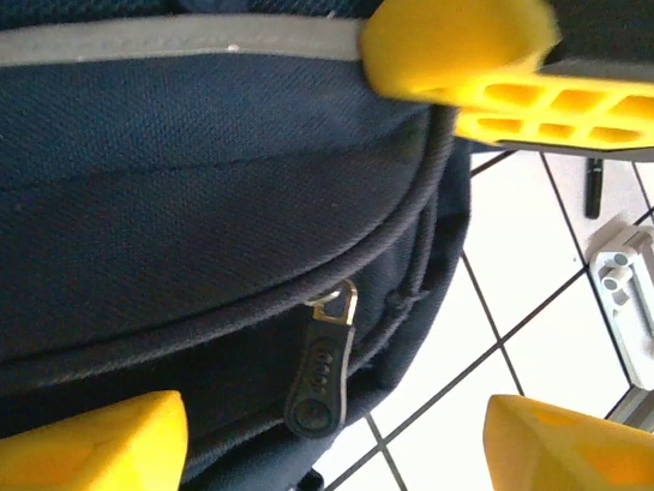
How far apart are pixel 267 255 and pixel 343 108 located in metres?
0.036

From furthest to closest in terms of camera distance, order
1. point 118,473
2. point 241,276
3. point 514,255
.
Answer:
point 514,255
point 241,276
point 118,473

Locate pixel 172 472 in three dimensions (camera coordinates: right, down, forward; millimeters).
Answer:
(-29, 42, 88)

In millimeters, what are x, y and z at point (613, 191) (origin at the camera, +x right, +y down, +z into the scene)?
(218, -41, 358)

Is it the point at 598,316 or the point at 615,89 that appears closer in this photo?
the point at 615,89

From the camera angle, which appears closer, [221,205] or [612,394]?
[221,205]

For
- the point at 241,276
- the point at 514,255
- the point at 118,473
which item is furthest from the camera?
the point at 514,255

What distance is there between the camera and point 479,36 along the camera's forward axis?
0.275ft

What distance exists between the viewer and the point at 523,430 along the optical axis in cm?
7.7

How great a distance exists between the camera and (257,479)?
0.118 meters

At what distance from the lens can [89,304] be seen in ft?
0.256

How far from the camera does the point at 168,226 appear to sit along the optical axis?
0.085m

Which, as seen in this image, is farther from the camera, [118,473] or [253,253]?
[253,253]

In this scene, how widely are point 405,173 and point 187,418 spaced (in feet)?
0.230

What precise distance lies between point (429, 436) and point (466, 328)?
6.4cm

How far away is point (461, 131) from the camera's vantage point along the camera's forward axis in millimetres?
120

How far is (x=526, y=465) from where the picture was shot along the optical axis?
0.077 m

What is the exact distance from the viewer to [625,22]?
0.074 meters

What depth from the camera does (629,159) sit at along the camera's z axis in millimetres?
119

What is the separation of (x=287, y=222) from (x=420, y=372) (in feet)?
0.631

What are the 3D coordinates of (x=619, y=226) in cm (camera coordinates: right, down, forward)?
(22.2, -1.5, 35.8)

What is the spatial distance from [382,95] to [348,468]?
0.194 meters
